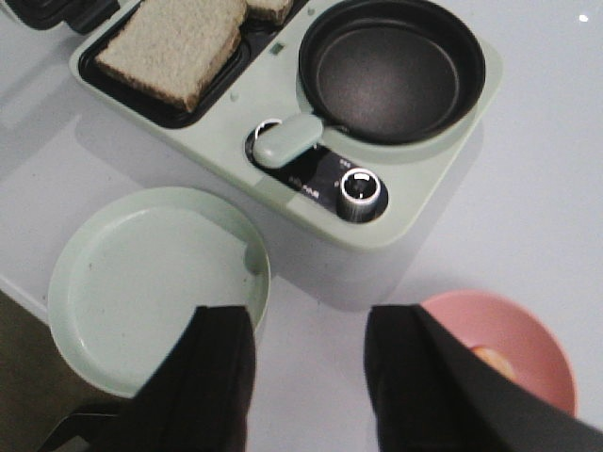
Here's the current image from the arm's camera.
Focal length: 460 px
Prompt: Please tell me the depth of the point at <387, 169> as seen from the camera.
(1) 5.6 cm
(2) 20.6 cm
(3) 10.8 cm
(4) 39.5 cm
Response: 4

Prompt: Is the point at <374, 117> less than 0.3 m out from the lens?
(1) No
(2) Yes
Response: 1

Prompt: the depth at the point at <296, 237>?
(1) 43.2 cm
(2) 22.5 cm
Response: 1

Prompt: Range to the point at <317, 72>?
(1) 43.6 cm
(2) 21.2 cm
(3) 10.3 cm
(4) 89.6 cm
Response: 1

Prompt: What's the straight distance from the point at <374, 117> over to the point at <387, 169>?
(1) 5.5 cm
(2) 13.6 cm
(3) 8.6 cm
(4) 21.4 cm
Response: 1

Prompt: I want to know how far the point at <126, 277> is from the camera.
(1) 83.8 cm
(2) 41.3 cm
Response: 2

